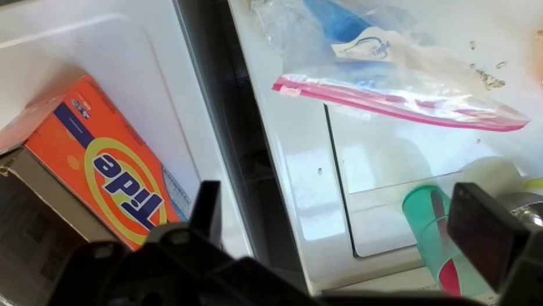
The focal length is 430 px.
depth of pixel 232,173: 620mm
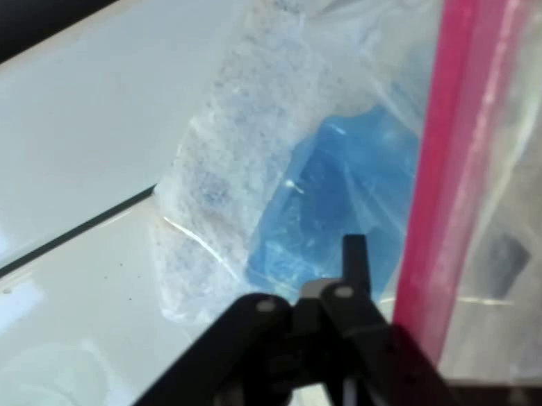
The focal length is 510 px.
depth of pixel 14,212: 275mm
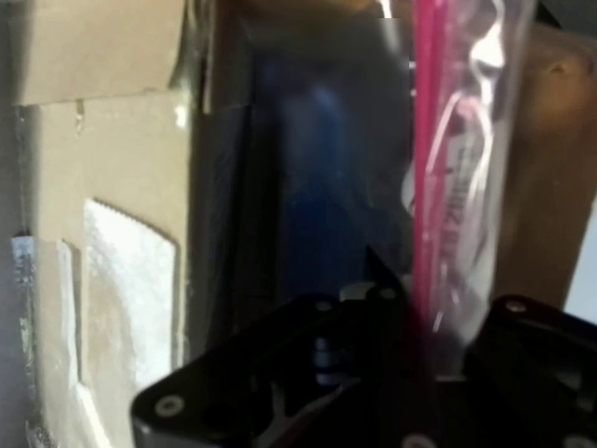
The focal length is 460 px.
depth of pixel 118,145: 130mm
